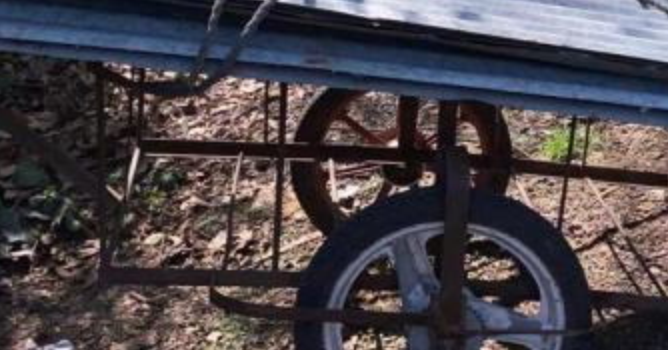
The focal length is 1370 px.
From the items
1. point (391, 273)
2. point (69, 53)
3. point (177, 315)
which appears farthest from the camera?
point (177, 315)

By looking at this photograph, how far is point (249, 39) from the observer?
2906 mm

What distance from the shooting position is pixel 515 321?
3.48 meters

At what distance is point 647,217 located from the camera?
14.8 feet

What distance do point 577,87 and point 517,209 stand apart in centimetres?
43

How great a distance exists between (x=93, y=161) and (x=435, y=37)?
3.15 m

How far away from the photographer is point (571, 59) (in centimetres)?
301

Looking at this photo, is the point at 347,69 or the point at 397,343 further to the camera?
the point at 397,343

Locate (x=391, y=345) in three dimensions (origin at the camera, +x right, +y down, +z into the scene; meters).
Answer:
(0.17, 0.51, 4.12)

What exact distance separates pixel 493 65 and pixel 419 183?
1.56m

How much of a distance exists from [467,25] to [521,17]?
0.75 ft

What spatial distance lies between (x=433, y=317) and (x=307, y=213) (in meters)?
1.26

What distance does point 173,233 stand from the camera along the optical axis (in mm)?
5133

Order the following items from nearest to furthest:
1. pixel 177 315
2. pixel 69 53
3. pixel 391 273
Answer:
pixel 69 53, pixel 391 273, pixel 177 315

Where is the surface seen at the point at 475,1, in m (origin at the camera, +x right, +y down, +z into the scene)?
(0.34, -0.42, 3.27)

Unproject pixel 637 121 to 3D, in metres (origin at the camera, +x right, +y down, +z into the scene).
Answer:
(0.67, -0.12, 3.00)

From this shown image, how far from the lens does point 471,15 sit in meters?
3.11

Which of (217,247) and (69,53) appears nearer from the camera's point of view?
(69,53)

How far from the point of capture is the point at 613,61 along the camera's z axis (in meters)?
3.01

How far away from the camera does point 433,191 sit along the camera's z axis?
10.9 ft

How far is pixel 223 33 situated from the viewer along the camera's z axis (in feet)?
9.68

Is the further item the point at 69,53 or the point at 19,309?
the point at 19,309

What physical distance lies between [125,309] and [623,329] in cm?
169
